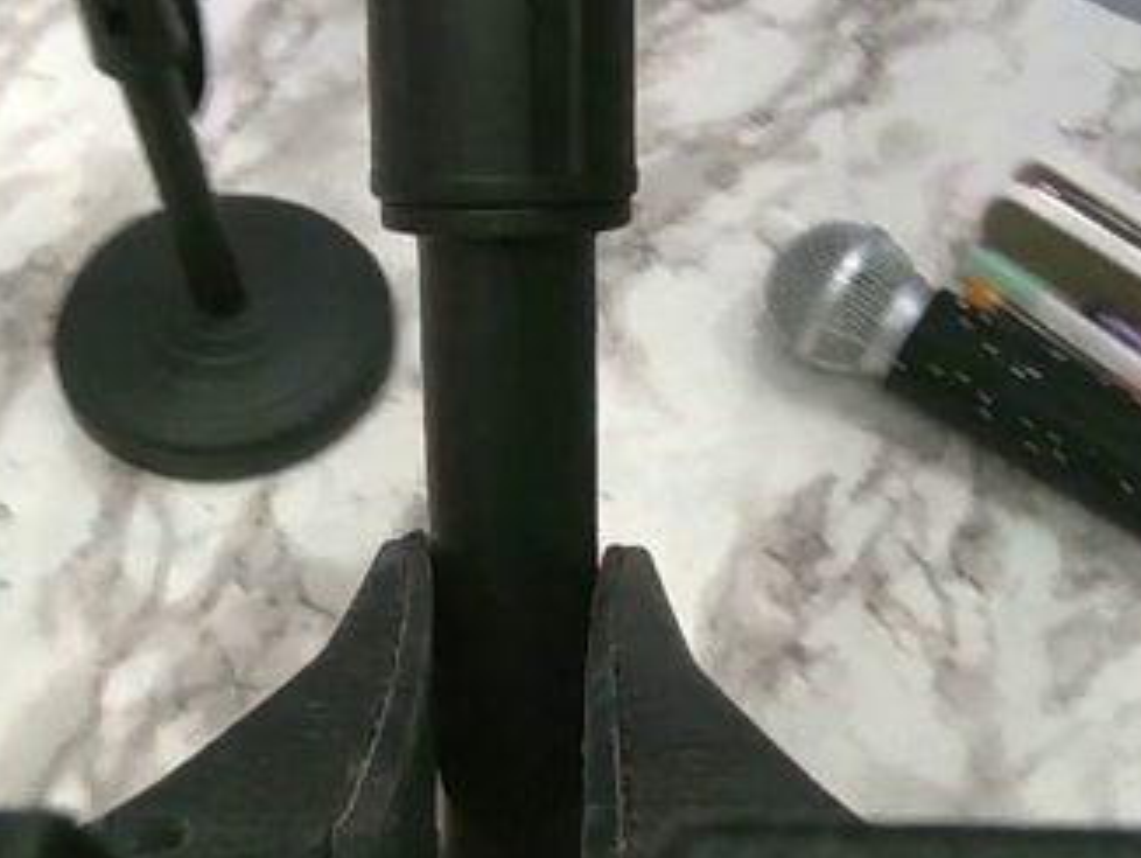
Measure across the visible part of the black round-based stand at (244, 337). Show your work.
Physical size ≈ 11.0 cm
Opposite edges: (54, 337), (393, 337)
Size in pixels = 393 - 54 = 339 px
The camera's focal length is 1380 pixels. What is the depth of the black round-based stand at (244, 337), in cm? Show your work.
Distance from the camera = focal length × physical size / size in pixels = 1380 × 11.0 / 339 = 44.8 cm
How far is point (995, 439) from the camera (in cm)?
44.6
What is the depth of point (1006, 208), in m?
0.50
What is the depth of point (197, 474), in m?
0.43
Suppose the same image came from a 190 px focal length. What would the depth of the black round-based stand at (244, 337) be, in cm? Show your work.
Distance from the camera = focal length × physical size / size in pixels = 190 × 11.0 / 339 = 6.2 cm
